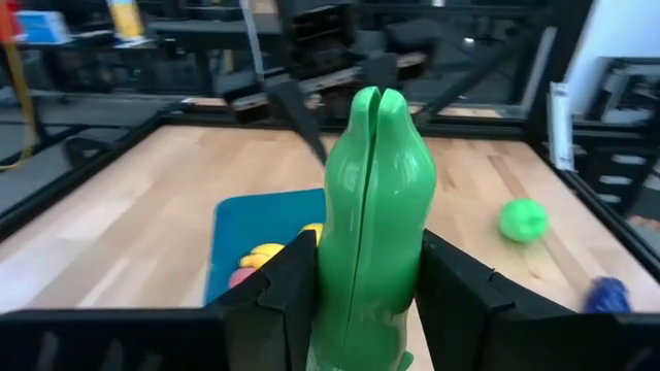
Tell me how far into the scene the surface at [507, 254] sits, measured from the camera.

around 36.6 centimeters

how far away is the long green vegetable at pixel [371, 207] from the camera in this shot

around 7.7 centimeters

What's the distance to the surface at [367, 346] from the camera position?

around 8.4 centimeters

